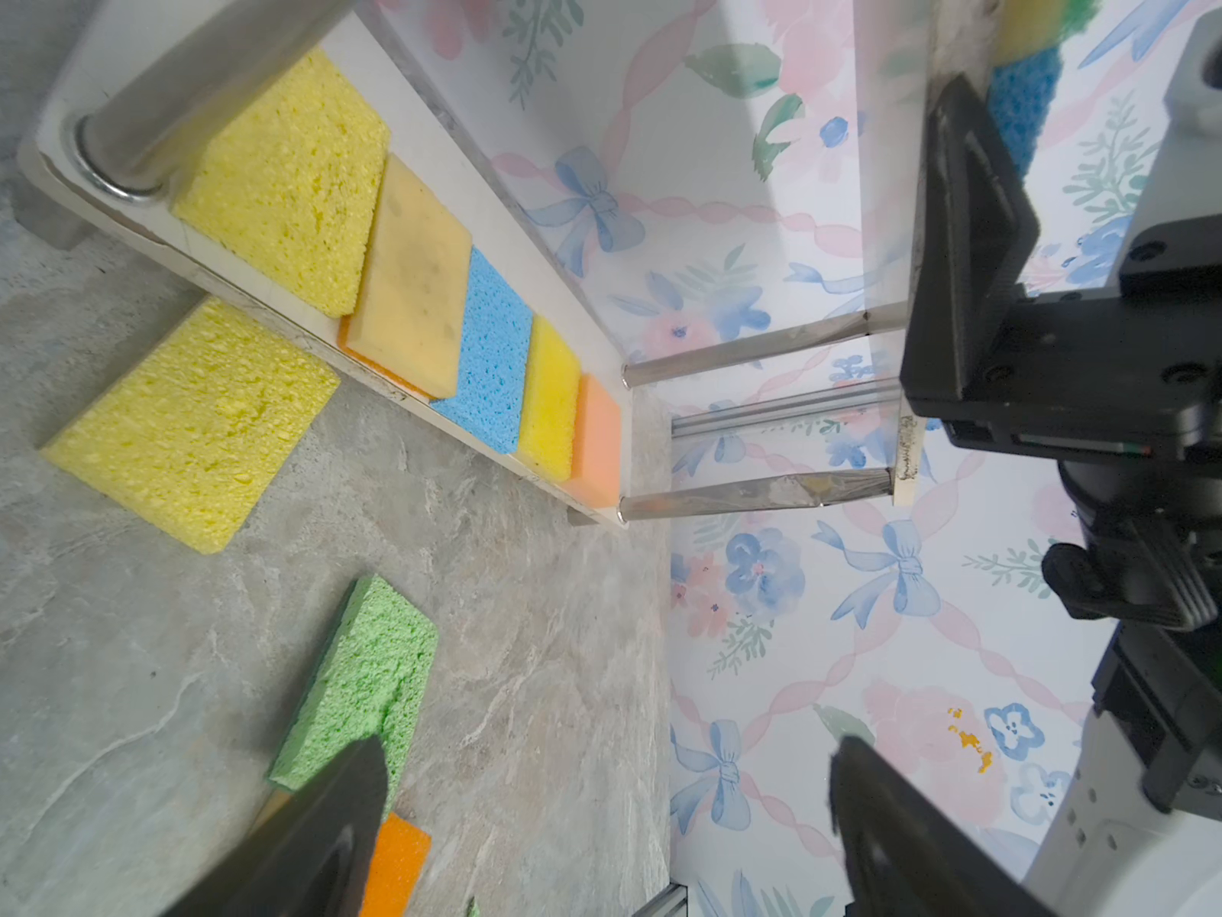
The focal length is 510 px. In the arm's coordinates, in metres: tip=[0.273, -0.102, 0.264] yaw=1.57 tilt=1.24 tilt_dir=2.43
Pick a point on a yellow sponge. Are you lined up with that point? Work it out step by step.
Yellow sponge: at (183, 441)
Spot straight below the gripper: (26, 714)
Gap right in the picture: about 0.019 m
Gap up in the picture: about 0.112 m
Picture right, in the arm's axes = (cos(yaw), sin(yaw)) = (cos(1.57), sin(1.57)) = (0.001, 1.000)
Picture up, in the arm's axes = (-sin(yaw), cos(yaw)) = (-1.000, 0.001)
Move = gap right * picture right + gap up * picture up = 0.019 * (0.001, 1.000) + 0.112 * (-1.000, 0.001) = (-0.112, 0.019) m
Target = tip + move = (0.273, -0.102) + (-0.112, 0.019) = (0.161, -0.083) m
Distance to move = sqrt((-0.112)^2 + 0.019^2) = 0.114 m
Lined up (within 0.02 m)? 0.114 >= 0.02, so no
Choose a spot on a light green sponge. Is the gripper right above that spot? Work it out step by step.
Light green sponge: at (366, 692)
Spot straight below the gripper: (26, 714)
Gap right in the picture: about 0.136 m
Gap up in the picture: about 0.002 m
Picture right, in the arm's axes = (cos(yaw), sin(yaw)) = (cos(1.57), sin(1.57)) = (0.001, 1.000)
Picture up, in the arm's axes = (-sin(yaw), cos(yaw)) = (-1.000, 0.001)
Move = gap right * picture right + gap up * picture up = 0.136 * (0.001, 1.000) + 0.002 * (-1.000, 0.001) = (-0.002, 0.136) m
Target = tip + move = (0.273, -0.102) + (-0.002, 0.136) = (0.271, 0.034) m
Distance to move = sqrt((-0.002)^2 + 0.136^2) = 0.136 m
Lined up (within 0.02 m)? 0.136 >= 0.02, so no
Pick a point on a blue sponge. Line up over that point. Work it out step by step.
Blue sponge: at (483, 406)
Spot straight below the gripper: (26, 714)
Gap right in the picture: about 0.156 m
Gap up in the picture: about 0.174 m
Picture right, in the arm's axes = (cos(yaw), sin(yaw)) = (cos(1.57), sin(1.57)) = (0.001, 1.000)
Picture up, in the arm's axes = (-sin(yaw), cos(yaw)) = (-1.000, 0.001)
Move = gap right * picture right + gap up * picture up = 0.156 * (0.001, 1.000) + 0.174 * (-1.000, 0.001) = (-0.174, 0.156) m
Target = tip + move = (0.273, -0.102) + (-0.174, 0.156) = (0.099, 0.054) m
Distance to move = sqrt((-0.174)^2 + 0.156^2) = 0.234 m
Already lined up (within 0.02 m)? 0.234 >= 0.02, so no
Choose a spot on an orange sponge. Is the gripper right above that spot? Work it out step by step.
Orange sponge: at (590, 485)
Spot straight below the gripper: (26, 714)
Gap right in the picture: about 0.288 m
Gap up in the picture: about 0.155 m
Picture right, in the arm's axes = (cos(yaw), sin(yaw)) = (cos(1.57), sin(1.57)) = (0.001, 1.000)
Picture up, in the arm's axes = (-sin(yaw), cos(yaw)) = (-1.000, 0.001)
Move = gap right * picture right + gap up * picture up = 0.288 * (0.001, 1.000) + 0.155 * (-1.000, 0.001) = (-0.155, 0.288) m
Target = tip + move = (0.273, -0.102) + (-0.155, 0.288) = (0.118, 0.186) m
Distance to move = sqrt((-0.155)^2 + 0.288^2) = 0.327 m
Lined up (within 0.02 m)? 0.327 >= 0.02, so no
